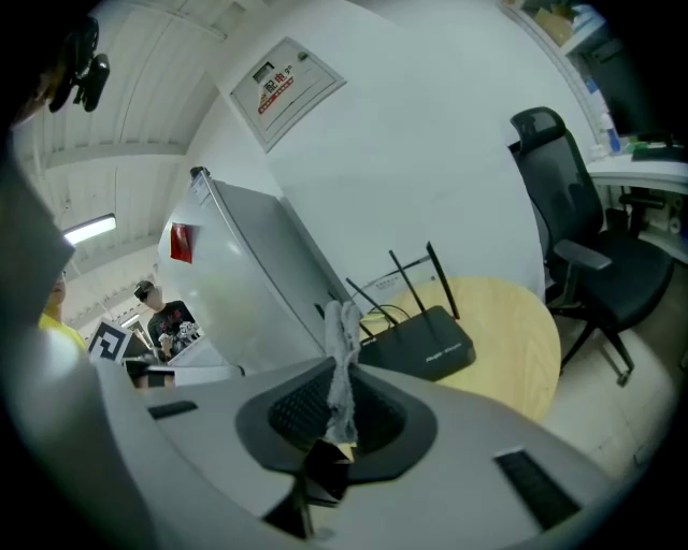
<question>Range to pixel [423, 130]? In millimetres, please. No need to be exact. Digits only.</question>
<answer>460</answer>
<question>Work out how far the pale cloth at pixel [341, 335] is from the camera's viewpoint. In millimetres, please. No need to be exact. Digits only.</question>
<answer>112</answer>
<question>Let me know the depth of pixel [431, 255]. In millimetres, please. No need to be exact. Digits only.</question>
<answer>310</answer>
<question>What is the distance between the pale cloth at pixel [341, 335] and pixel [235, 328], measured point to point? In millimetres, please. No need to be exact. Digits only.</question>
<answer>654</answer>
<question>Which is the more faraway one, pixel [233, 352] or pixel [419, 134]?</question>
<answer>pixel [233, 352]</answer>
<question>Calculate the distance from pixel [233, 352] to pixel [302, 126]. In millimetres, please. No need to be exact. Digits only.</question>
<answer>1076</answer>
